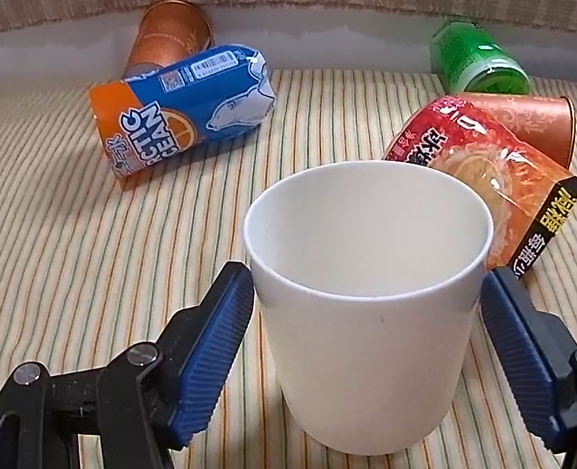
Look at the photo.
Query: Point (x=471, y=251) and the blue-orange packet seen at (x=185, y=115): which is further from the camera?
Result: the blue-orange packet seen at (x=185, y=115)
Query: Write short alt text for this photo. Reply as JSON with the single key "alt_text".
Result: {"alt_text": "A plain white cup between two dark gripper fingers on a striped cloth, with colourful containers lying behind it"}
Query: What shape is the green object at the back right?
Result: It is a cylinder lying on its side.
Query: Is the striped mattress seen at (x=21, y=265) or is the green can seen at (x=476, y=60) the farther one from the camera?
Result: the green can
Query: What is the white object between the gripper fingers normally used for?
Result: Holding drinks
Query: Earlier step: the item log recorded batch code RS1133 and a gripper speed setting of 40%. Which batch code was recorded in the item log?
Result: RS1133
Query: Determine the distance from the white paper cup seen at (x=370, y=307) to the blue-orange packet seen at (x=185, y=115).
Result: 20.7 cm
